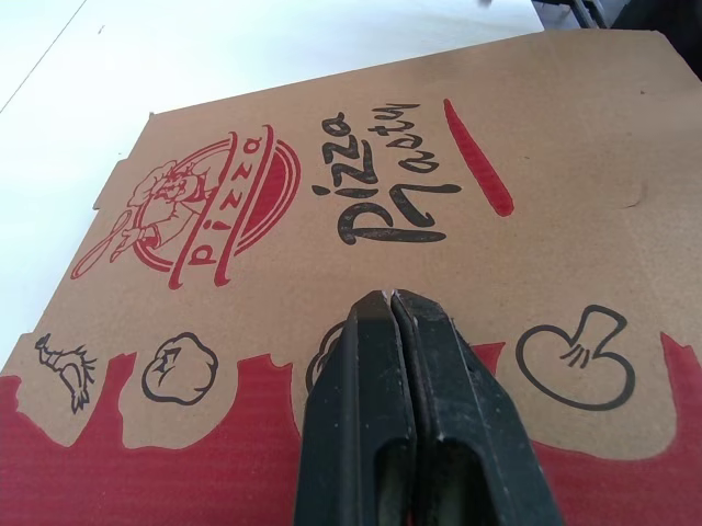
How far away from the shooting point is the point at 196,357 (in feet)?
0.374

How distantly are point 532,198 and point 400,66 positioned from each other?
8.1 cm

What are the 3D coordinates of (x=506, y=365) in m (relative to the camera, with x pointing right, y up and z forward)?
(0.032, -0.021, 0.090)

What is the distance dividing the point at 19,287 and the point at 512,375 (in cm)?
21.3

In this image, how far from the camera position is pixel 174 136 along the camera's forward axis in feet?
0.615

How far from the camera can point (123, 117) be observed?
274 millimetres

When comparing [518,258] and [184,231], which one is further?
[184,231]

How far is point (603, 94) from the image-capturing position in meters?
0.138

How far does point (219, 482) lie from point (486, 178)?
10.6cm

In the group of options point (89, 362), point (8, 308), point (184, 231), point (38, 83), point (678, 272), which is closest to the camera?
point (678, 272)

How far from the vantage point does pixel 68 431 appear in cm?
11.0

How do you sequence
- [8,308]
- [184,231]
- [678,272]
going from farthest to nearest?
[8,308] → [184,231] → [678,272]

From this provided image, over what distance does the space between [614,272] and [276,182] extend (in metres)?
0.105

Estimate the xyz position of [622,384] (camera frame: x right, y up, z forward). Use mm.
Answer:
(54, -24, 85)

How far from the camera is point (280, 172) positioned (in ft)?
0.499

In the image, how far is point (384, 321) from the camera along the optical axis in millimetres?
76

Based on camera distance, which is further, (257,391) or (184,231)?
(184,231)

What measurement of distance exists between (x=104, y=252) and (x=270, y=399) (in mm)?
91

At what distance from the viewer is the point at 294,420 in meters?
0.098

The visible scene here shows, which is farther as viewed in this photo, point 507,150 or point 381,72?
point 381,72

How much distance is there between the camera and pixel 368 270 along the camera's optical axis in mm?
116

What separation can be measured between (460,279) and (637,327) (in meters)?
0.039

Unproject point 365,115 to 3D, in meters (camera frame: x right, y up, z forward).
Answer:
(0.005, 0.053, 0.154)
